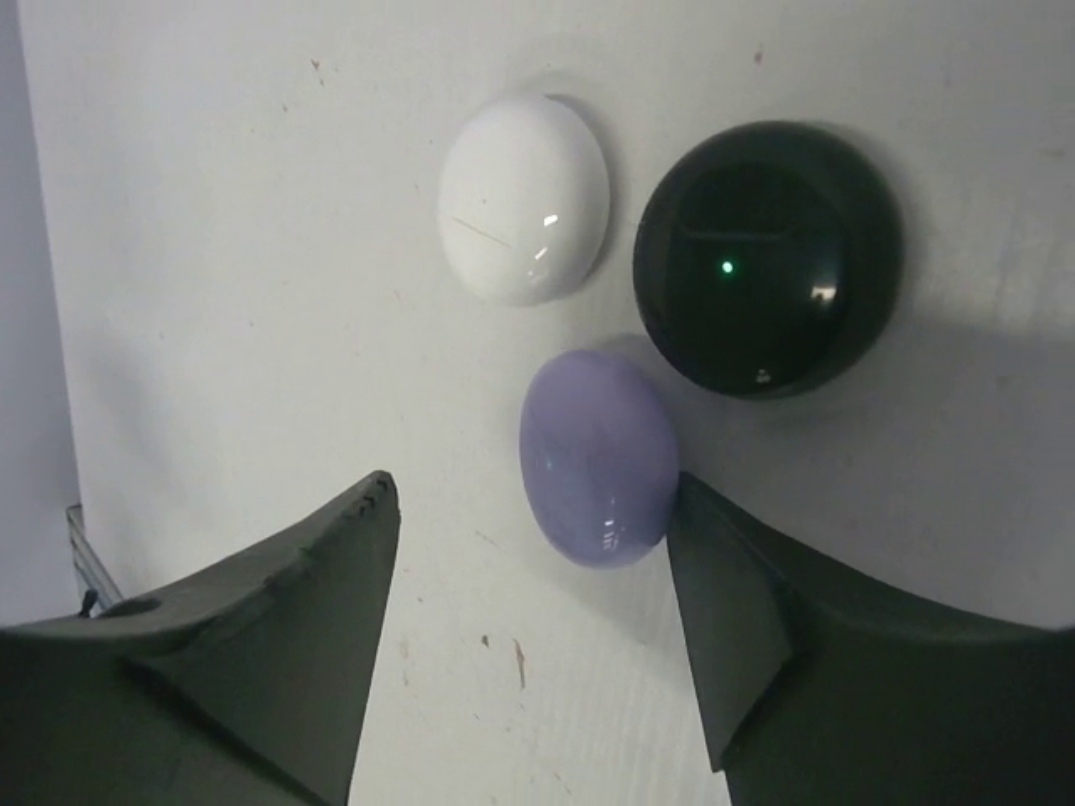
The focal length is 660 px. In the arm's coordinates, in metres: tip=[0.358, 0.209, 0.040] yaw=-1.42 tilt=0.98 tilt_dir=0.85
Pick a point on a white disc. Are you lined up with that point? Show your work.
White disc: pixel (524, 180)
Spot straight below the gripper: (533, 484)
Gap right in the image ≈ -0.007 m
Gap up in the image ≈ 0.067 m
Image right, in the arm's axes = (cos(yaw), sin(yaw)) = (cos(-1.42), sin(-1.42)) = (0.150, -0.989)
Image up, in the arm's axes = (-sin(yaw), cos(yaw)) = (0.989, 0.150)
Move = gap right × image right + gap up × image up = -0.007 × (0.150, -0.989) + 0.067 × (0.989, 0.150) = (0.065, 0.017) m
Target = tip + move = (0.358, 0.209) + (0.065, 0.017) = (0.423, 0.226) m
Length of the move = √(0.065² + 0.017²) = 0.067 m
Lined up (within 0.02 m)? 0.067 ≥ 0.02, so no
